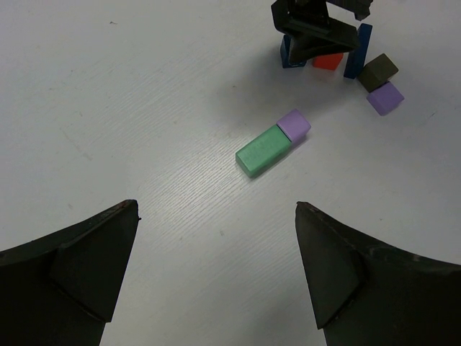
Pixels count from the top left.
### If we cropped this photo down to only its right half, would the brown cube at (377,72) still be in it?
yes

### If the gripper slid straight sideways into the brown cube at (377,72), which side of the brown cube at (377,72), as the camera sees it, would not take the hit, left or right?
right

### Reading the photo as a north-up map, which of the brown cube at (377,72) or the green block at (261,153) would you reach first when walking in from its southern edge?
the green block

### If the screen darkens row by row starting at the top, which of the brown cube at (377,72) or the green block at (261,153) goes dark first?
the brown cube

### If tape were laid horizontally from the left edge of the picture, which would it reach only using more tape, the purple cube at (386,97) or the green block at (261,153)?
the purple cube

